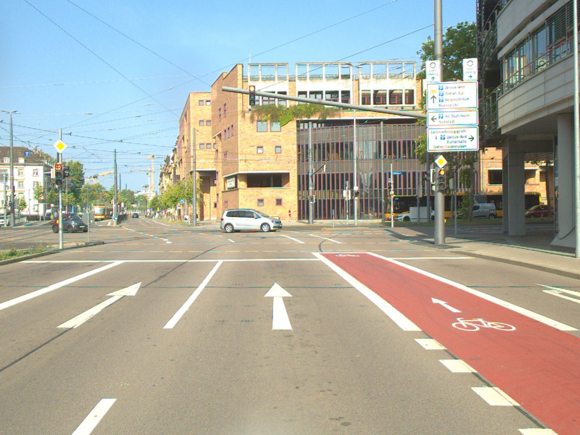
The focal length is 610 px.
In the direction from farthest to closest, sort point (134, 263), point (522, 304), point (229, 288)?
point (134, 263), point (229, 288), point (522, 304)

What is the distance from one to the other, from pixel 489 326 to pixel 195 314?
405 cm

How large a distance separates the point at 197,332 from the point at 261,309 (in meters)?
1.80

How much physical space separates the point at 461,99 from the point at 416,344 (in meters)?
21.8

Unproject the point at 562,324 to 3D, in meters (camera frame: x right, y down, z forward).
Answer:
(3.66, 1.37, 8.27)

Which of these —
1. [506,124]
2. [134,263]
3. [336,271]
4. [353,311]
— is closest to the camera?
[353,311]

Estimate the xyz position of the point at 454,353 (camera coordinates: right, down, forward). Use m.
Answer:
(1.79, 1.41, 6.70)

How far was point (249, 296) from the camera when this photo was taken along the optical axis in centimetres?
1079

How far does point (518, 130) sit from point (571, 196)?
5521 mm

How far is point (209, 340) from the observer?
23.6 feet

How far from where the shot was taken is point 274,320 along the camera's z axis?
8517 millimetres

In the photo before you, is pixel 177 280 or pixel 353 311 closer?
pixel 353 311

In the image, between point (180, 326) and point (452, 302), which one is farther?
point (452, 302)

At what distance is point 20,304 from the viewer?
977 centimetres

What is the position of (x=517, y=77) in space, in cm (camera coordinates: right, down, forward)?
(983, -575, 2643)

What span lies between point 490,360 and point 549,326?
2291 mm

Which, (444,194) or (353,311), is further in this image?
(444,194)

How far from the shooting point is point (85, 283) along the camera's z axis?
12.7 metres

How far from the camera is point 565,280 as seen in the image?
1324cm

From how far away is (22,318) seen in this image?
27.9 ft

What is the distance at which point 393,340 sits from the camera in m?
7.26

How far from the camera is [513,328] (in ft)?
26.2

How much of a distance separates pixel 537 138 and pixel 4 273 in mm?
24045
